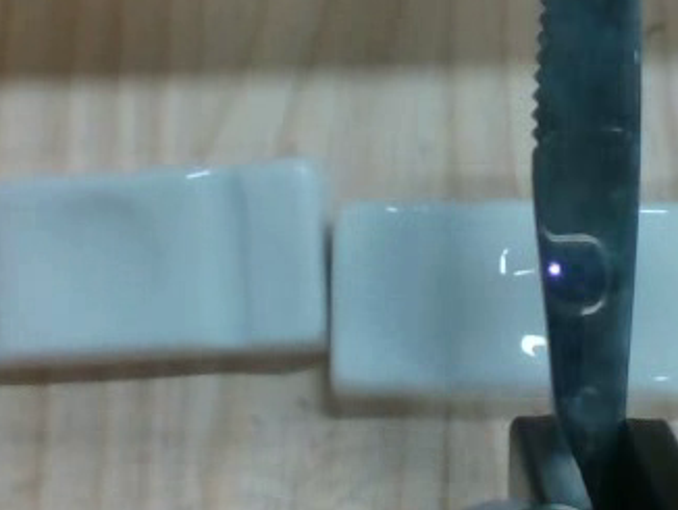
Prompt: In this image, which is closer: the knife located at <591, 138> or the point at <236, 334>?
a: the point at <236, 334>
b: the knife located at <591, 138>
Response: b

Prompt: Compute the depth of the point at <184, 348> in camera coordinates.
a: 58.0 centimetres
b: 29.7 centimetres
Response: b

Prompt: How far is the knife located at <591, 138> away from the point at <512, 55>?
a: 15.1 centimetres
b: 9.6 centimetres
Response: a

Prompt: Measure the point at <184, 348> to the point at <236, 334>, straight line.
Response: 1.3 centimetres

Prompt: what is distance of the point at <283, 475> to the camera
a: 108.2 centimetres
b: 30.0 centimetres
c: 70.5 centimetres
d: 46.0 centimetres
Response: b

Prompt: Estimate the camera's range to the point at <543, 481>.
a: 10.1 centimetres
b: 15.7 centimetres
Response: b

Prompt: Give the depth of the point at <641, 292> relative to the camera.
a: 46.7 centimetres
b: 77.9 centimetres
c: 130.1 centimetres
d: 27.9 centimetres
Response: d

